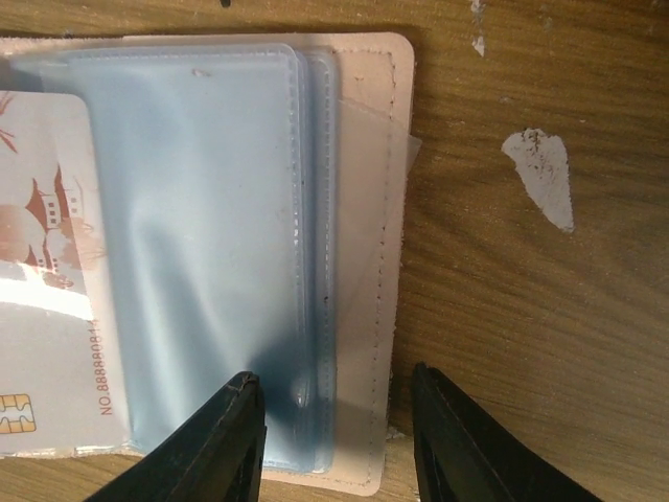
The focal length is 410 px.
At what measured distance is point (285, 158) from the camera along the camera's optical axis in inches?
3.20

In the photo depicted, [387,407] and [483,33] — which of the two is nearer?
[483,33]

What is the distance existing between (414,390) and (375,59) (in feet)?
0.237

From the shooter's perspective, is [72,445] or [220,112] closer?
[220,112]

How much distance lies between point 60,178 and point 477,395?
105 mm

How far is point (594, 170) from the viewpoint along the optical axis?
0.079m

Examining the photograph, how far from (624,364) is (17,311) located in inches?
5.39

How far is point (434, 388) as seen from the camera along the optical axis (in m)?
0.079

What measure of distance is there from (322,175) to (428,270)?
0.031 metres

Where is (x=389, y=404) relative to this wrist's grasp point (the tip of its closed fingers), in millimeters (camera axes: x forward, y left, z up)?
(3, -12, -4)

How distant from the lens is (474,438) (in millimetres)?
60

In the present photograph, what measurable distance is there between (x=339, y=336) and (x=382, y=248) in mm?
23

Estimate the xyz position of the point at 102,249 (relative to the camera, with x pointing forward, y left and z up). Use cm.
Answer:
(9.2, 5.3, 0.1)

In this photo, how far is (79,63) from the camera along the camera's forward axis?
0.271ft

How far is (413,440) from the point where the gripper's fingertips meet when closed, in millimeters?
22

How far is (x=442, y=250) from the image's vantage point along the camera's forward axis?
88 mm

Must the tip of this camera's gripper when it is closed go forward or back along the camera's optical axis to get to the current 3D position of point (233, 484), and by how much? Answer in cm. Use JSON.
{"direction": "back", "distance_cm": 1.9}

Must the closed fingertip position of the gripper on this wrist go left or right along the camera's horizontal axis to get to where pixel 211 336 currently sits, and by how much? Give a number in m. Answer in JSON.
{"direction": "left", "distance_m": 0.029}

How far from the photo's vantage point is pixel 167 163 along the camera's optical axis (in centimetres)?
8.4

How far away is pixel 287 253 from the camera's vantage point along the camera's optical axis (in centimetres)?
8.7

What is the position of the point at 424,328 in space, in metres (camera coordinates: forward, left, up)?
(0.092, -0.020, -0.017)

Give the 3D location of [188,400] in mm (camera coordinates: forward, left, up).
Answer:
(100, 36, -36)

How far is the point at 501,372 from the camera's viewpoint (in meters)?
0.092

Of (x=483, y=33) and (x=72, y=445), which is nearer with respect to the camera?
(x=483, y=33)

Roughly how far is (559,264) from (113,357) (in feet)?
0.344
